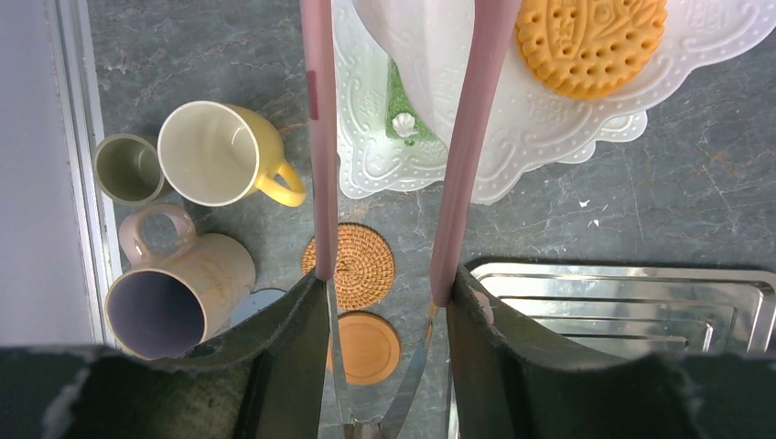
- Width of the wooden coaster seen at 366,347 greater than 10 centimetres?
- No.
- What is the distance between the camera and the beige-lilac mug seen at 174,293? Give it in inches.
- 15.4 inches.
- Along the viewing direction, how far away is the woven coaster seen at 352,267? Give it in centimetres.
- 42.5 centimetres.
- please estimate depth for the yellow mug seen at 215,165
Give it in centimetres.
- 35.4 centimetres.
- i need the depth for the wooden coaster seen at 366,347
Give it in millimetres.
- 446 millimetres.
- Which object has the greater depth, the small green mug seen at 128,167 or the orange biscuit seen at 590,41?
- The small green mug.
